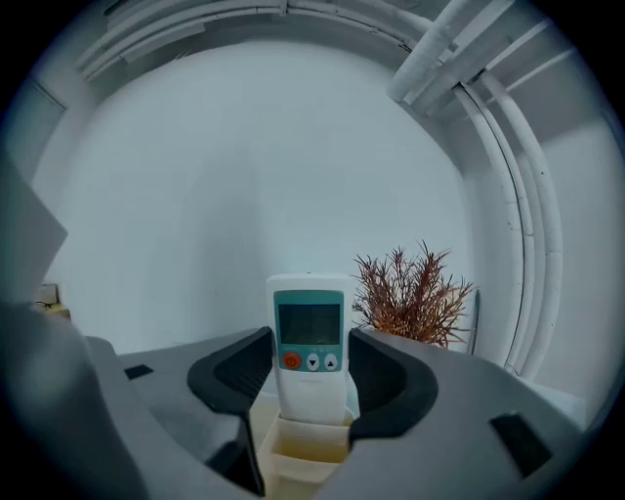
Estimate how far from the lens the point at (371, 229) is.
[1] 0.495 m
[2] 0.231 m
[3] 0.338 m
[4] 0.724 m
[1]
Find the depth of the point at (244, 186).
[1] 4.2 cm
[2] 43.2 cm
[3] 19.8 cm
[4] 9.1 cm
[2]
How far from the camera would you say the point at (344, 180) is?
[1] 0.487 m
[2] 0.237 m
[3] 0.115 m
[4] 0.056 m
[1]
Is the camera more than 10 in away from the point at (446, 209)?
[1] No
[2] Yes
[2]
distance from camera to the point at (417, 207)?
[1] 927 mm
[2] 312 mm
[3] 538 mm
[3]
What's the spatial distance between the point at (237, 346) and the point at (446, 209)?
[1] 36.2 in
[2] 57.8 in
[1]
